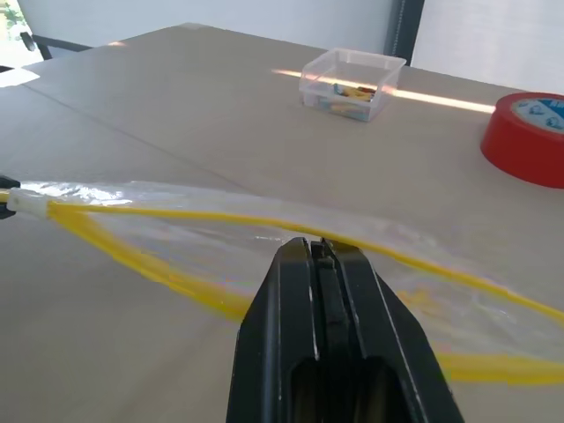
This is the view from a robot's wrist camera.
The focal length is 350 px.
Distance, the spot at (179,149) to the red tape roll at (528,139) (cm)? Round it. 36 cm.
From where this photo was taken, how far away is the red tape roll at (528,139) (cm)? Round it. 34 cm.
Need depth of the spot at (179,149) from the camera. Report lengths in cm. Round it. 38 cm.
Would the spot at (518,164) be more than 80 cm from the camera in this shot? Nope.
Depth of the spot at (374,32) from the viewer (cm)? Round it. 82 cm.
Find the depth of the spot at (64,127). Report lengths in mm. 425 mm.
